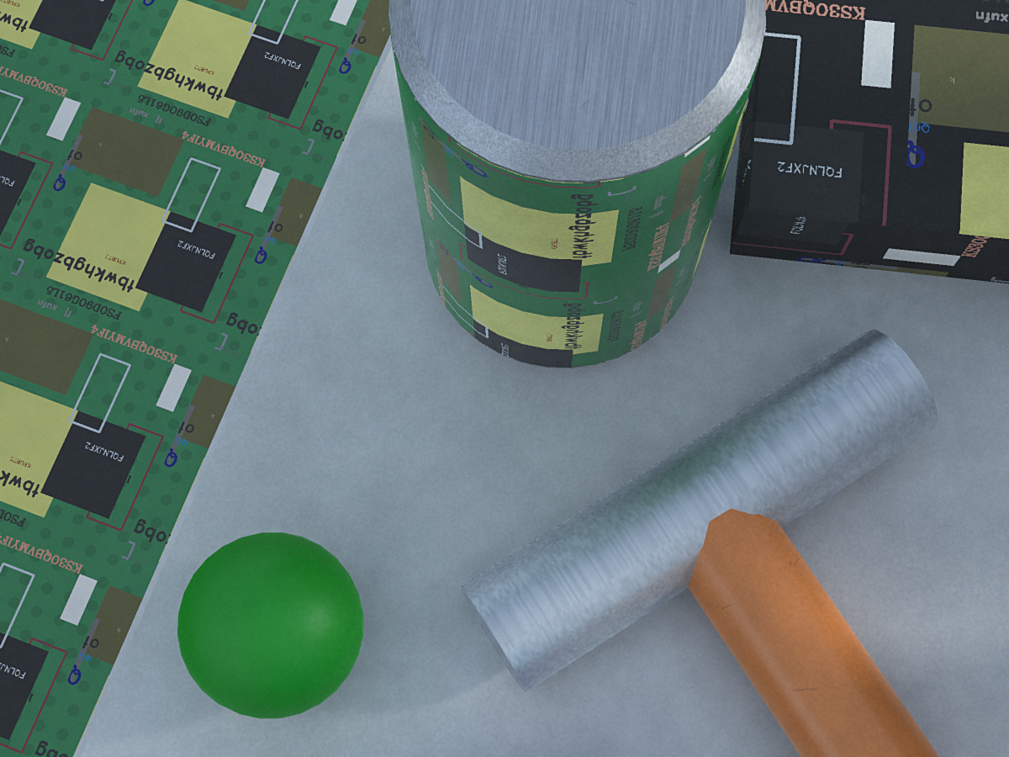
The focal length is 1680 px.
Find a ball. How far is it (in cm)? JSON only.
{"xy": [270, 625], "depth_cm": 34.3}
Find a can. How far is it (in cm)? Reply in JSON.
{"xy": [570, 160], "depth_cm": 28.3}
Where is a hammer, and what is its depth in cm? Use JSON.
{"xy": [733, 553], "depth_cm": 36.0}
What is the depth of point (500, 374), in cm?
39.8
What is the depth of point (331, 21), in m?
1.422
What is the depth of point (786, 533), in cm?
38.7
